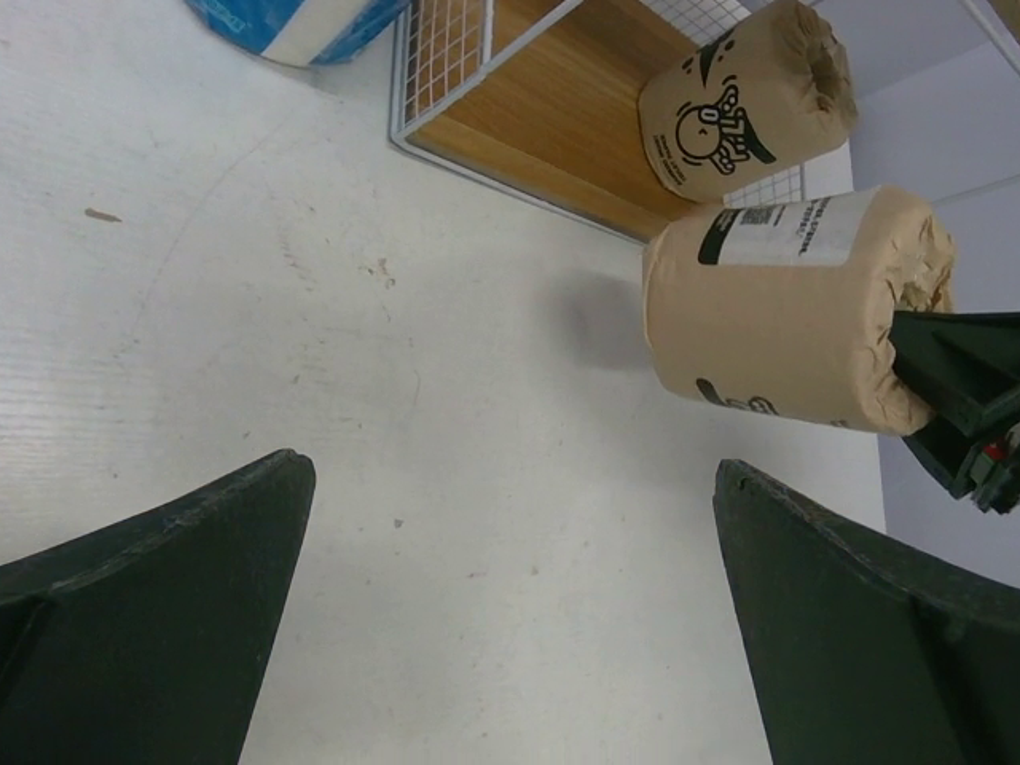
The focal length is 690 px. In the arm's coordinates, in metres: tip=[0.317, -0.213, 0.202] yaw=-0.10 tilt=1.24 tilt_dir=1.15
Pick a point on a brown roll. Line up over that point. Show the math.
Brown roll: at (778, 282)
Going straight down, the gripper lands at: (215, 506)
Error right in the picture ≈ 0.169 m
Error up in the picture ≈ 0.096 m
Picture right, in the arm's axes = (cos(yaw), sin(yaw)) = (cos(-0.10), sin(-0.10)) = (0.995, -0.100)
Picture up, in the arm's axes = (-sin(yaw), cos(yaw)) = (0.100, 0.995)
Move = error right × picture right + error up × picture up = 0.169 × (0.995, -0.100) + 0.096 × (0.100, 0.995) = (0.178, 0.079) m
Target = tip + move = (0.317, -0.213) + (0.178, 0.079) = (0.495, -0.134) m
Length of the move = √(0.178² + 0.079²) = 0.195 m
Lined up already (within 0.02 m)? 0.195 ≥ 0.02, so no
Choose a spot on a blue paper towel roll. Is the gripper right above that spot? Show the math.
Blue paper towel roll: at (300, 32)
Going straight down, the gripper lands at: (215, 506)
Error right in the picture ≈ 0.001 m
Error up in the picture ≈ 0.207 m
Picture right, in the arm's axes = (cos(yaw), sin(yaw)) = (cos(-0.10), sin(-0.10)) = (0.995, -0.100)
Picture up, in the arm's axes = (-sin(yaw), cos(yaw)) = (0.100, 0.995)
Move = error right × picture right + error up × picture up = 0.001 × (0.995, -0.100) + 0.207 × (0.100, 0.995) = (0.022, 0.206) m
Target = tip + move = (0.317, -0.213) + (0.022, 0.206) = (0.339, -0.007) m
Length of the move = √(0.022² + 0.206²) = 0.207 m
Lined up (within 0.02 m)? 0.207 ≥ 0.02, so no
